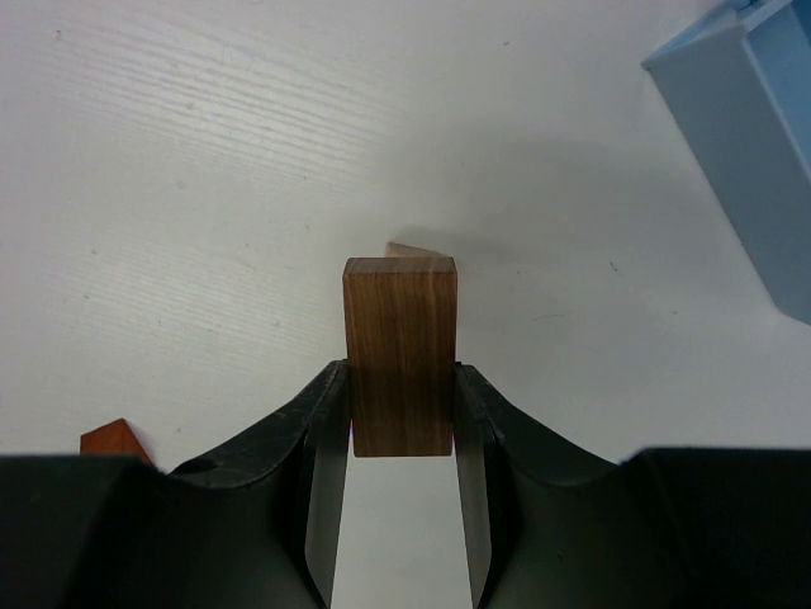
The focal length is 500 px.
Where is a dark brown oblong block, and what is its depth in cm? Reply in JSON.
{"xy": [398, 298], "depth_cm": 13.2}
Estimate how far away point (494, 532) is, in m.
0.077
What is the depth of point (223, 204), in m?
0.256
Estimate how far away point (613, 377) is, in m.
0.292
